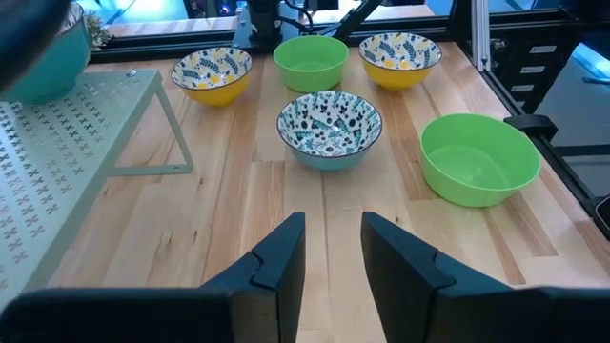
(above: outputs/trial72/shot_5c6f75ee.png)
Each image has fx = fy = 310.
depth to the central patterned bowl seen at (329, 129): 16.1 inches
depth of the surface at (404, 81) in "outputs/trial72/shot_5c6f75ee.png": 17.7 inches
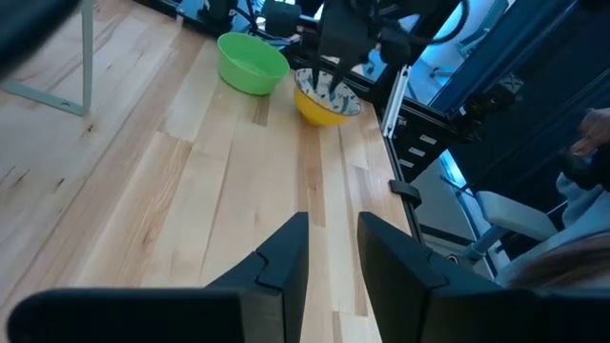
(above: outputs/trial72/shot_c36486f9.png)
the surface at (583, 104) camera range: 71.4 inches
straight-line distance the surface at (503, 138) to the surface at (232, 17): 90.9 inches
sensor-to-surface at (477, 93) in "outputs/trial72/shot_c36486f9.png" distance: 27.4 inches
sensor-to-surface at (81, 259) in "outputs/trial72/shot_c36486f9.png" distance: 9.6 inches
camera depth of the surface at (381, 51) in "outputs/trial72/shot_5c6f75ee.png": 20.0 inches
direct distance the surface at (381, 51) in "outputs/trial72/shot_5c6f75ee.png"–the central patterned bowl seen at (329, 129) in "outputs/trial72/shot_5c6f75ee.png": 7.8 inches
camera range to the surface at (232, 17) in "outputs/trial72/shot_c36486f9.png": 22.7 inches
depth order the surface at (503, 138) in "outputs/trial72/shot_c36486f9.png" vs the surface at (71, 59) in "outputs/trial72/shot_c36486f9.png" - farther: the surface at (503, 138) in "outputs/trial72/shot_c36486f9.png"
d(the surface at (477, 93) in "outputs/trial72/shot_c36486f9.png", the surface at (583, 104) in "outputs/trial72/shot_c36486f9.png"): 66.9 inches
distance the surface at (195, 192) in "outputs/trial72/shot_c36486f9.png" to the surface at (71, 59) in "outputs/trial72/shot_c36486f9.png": 9.5 inches
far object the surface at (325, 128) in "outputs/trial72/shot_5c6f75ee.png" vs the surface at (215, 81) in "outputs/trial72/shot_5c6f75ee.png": the surface at (215, 81) in "outputs/trial72/shot_5c6f75ee.png"
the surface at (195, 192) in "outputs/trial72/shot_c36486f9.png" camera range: 13.1 inches
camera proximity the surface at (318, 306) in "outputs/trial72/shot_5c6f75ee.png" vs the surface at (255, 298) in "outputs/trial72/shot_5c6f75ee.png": the surface at (255, 298) in "outputs/trial72/shot_5c6f75ee.png"
